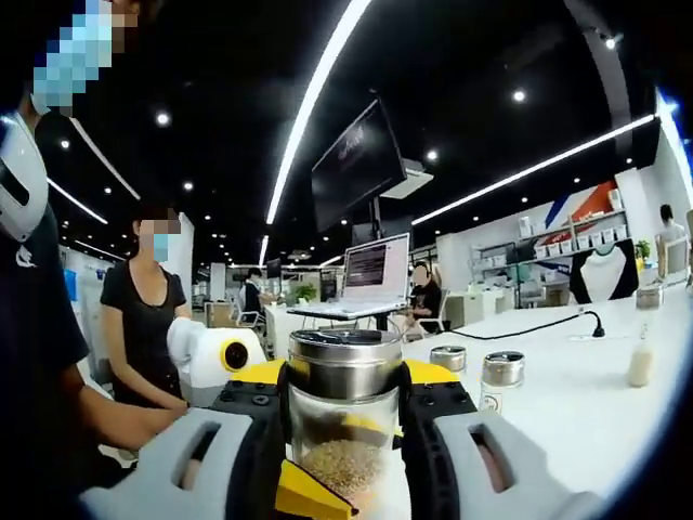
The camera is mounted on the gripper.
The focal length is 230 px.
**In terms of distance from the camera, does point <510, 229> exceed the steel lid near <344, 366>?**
yes

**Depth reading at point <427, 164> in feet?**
10.7 ft

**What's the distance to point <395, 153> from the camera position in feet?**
2.1 ft

